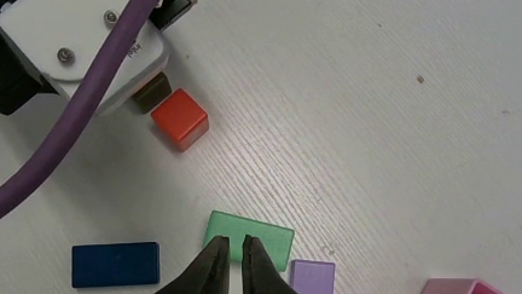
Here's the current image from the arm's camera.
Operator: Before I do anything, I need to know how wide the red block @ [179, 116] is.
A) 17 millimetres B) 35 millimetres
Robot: B
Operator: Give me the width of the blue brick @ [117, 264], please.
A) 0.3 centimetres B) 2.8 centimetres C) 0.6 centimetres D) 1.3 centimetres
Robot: B
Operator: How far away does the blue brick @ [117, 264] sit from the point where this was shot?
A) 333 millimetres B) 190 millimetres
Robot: A
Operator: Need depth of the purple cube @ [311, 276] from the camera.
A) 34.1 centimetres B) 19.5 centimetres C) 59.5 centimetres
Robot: A
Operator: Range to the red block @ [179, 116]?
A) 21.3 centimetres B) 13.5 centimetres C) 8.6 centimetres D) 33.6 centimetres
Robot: D
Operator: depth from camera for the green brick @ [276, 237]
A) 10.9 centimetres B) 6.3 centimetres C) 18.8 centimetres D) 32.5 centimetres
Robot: D
